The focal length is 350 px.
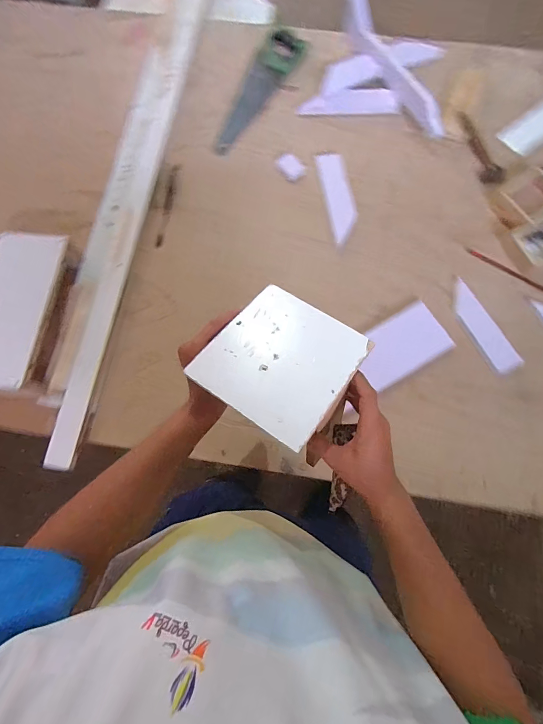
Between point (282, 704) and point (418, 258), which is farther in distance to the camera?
point (418, 258)

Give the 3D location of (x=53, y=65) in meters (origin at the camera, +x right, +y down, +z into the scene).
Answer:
(-0.609, -0.826, 0.972)

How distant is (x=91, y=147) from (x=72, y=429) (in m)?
0.917

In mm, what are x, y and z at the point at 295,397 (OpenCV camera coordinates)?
(27, 39, 380)

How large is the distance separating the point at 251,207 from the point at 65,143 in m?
0.670

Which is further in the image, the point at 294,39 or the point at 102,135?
the point at 102,135

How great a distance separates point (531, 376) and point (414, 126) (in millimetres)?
672

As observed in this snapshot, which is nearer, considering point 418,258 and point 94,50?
point 418,258

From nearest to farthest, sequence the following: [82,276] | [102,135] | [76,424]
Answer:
[76,424], [82,276], [102,135]

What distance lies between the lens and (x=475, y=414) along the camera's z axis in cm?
72.2

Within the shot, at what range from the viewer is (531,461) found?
703 millimetres

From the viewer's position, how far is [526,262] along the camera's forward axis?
30.60 inches

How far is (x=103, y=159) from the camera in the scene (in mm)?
1111

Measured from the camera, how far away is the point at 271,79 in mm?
944

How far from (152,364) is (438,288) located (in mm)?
658

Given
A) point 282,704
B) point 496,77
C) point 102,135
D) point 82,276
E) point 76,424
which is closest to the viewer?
point 282,704

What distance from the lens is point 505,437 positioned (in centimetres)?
71.6

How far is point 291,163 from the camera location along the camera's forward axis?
87.7 cm

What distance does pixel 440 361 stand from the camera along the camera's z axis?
2.425 feet

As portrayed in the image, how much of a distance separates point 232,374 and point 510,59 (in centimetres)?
129.0

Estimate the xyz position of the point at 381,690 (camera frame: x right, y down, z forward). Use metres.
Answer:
(0.077, 0.229, 0.243)

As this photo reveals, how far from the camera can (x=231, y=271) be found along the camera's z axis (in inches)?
32.25

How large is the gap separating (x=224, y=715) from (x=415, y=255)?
82.3cm
